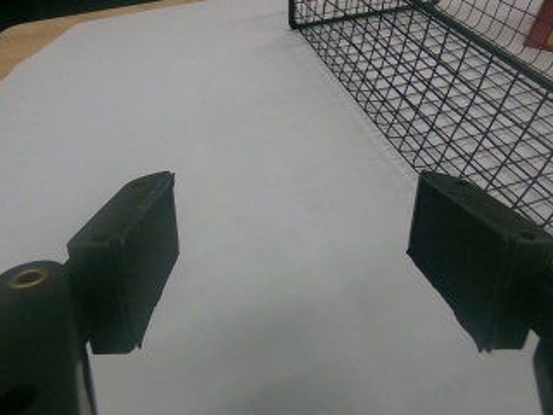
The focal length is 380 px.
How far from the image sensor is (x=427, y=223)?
99 millimetres

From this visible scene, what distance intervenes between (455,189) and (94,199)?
0.174 m

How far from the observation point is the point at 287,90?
0.267 metres

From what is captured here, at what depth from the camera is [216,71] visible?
0.285 meters

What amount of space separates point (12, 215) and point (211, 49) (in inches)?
7.82

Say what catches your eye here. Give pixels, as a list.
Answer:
- black wire basket (457, 95)

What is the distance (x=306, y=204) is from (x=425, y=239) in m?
0.096

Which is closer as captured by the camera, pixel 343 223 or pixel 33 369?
pixel 33 369

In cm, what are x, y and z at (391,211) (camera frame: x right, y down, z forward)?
(5.8, 0.2, 18.9)

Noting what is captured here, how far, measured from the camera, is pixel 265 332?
0.483 ft

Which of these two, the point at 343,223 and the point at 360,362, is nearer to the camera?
the point at 360,362

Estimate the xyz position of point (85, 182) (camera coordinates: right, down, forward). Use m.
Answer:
(-0.106, -0.014, 0.205)

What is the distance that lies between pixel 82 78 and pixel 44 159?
94 mm

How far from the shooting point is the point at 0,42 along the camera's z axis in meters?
0.346

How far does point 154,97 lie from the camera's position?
0.263 m

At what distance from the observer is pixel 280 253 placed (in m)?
0.173

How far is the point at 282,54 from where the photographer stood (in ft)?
0.992
